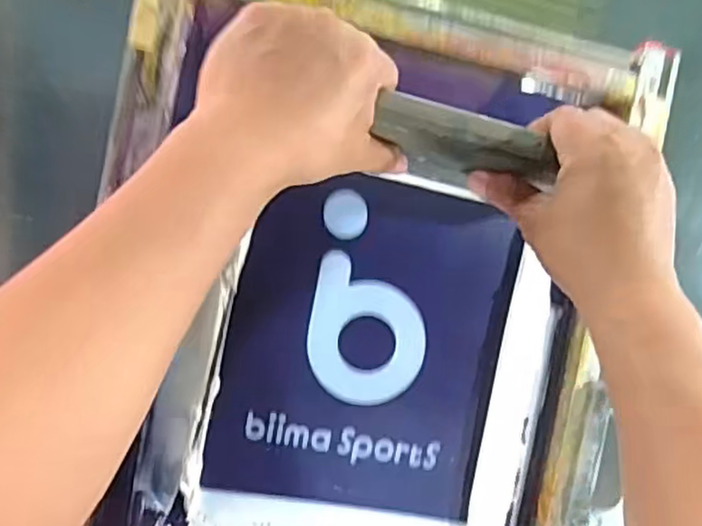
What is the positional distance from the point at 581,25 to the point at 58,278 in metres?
0.469

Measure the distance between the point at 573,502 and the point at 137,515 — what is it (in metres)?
0.328

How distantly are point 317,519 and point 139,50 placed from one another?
0.361 metres

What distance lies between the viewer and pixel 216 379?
1.581 feet

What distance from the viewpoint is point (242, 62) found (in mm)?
343

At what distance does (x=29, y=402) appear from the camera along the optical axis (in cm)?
23.1

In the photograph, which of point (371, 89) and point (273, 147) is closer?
point (273, 147)

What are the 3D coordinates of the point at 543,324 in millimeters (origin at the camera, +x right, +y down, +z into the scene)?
(148, 50, 517)

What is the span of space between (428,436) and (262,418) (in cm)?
13.0

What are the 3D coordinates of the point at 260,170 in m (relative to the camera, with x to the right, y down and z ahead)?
(-0.044, -0.043, 0.325)

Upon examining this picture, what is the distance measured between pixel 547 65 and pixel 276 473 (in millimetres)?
365

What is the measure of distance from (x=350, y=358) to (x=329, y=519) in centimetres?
12.5

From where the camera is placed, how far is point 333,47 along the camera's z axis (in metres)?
0.353

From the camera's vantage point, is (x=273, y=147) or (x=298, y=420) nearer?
(x=273, y=147)

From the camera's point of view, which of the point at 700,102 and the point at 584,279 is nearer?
the point at 584,279

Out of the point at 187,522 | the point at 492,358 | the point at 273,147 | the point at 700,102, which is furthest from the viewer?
the point at 700,102

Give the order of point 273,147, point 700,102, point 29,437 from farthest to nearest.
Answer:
1. point 700,102
2. point 273,147
3. point 29,437

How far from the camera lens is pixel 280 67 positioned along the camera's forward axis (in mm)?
345

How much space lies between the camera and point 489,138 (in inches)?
15.82

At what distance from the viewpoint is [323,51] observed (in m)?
0.352

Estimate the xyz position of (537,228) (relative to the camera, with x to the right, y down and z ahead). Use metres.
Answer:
(0.107, -0.018, 0.391)

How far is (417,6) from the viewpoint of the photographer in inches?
19.80

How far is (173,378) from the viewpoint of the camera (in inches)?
18.87
